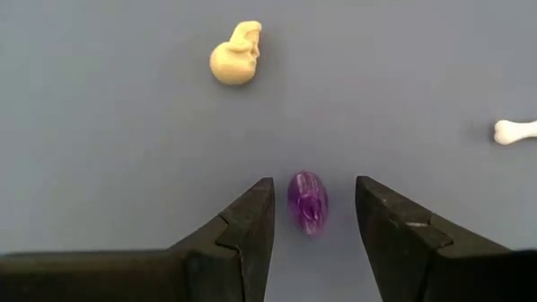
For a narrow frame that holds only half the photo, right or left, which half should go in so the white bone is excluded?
Left
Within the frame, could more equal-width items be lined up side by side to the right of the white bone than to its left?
No
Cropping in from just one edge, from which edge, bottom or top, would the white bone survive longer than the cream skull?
Top
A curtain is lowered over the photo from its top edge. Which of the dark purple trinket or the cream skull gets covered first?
The cream skull
